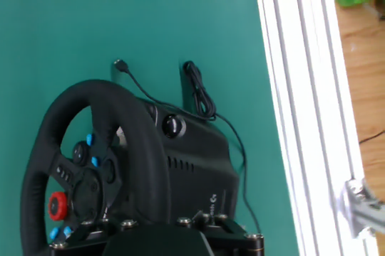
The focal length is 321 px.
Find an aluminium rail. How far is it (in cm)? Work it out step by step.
Location: (311, 122)
Endpoints: (280, 134), (354, 121)
Size in the image = √((354 - 280)² + (134 - 121)²) = 75 px
Actual size ≈ 13.0 cm
Depth = focal length · actual size / size in the image = 321 · 13.0 / 75 = 55.6 cm
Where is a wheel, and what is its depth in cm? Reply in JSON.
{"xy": [116, 164], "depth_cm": 33.6}
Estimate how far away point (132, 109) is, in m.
0.310
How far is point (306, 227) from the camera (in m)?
0.548
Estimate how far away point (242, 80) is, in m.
0.544
